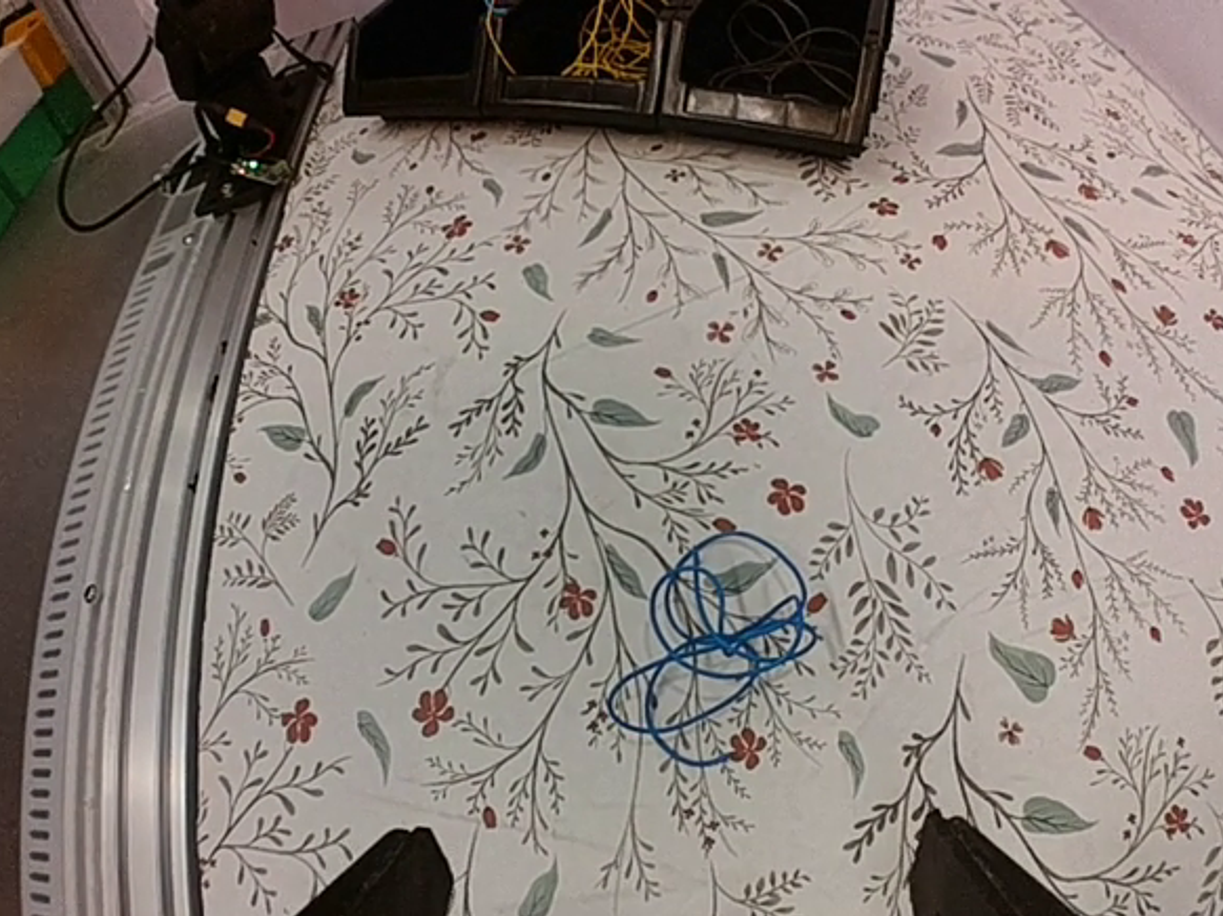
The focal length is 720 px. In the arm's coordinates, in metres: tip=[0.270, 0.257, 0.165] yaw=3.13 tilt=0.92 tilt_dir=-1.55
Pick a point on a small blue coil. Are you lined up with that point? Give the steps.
Small blue coil: pixel (696, 625)
Spot straight below the gripper: (699, 851)
Gap right in the picture ≈ 0.002 m
Gap up in the picture ≈ 0.086 m
Picture right, in the arm's axes = (cos(yaw), sin(yaw)) = (cos(3.13), sin(3.13)) = (-1.000, 0.012)
Picture up, in the arm's axes = (-sin(yaw), cos(yaw)) = (-0.012, -1.000)
Move = gap right × picture right + gap up × picture up = 0.002 × (-1.000, 0.012) + 0.086 × (-0.012, -1.000) = (-0.003, -0.086) m
Goal = tip + move = (0.270, 0.257) + (-0.003, -0.086) = (0.267, 0.171) m
Distance to move = √((-0.003)² + (-0.086)²) = 0.086 m
Lined up (within 0.02 m)? 0.086 ≥ 0.02, so no
